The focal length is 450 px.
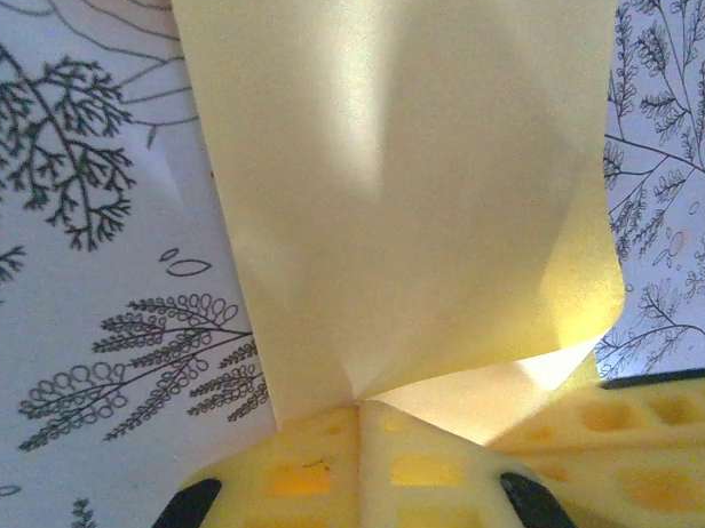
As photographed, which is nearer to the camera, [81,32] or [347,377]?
[81,32]

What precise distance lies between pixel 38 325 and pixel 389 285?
5.7 centimetres

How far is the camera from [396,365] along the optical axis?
9.5 centimetres

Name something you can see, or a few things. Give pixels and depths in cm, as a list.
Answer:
- sheet (405, 182): 8.3 cm

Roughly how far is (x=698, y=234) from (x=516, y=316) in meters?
0.100

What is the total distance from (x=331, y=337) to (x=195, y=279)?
0.028m

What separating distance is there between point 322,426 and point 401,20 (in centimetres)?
7.1

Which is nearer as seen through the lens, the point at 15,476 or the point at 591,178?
the point at 15,476

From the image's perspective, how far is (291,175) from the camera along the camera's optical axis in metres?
0.071

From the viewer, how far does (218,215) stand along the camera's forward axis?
0.218 ft

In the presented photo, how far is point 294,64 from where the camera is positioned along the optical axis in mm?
66

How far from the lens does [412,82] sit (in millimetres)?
78

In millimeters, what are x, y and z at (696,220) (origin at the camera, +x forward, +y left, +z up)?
(156, -122, 16)

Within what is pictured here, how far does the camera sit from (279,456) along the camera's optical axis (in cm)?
7.1

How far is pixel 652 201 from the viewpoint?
136 millimetres

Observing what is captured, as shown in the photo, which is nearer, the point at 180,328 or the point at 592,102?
the point at 180,328

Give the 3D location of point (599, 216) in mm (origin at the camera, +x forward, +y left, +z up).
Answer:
(121, -67, 13)

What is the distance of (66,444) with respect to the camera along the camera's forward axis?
0.211 feet
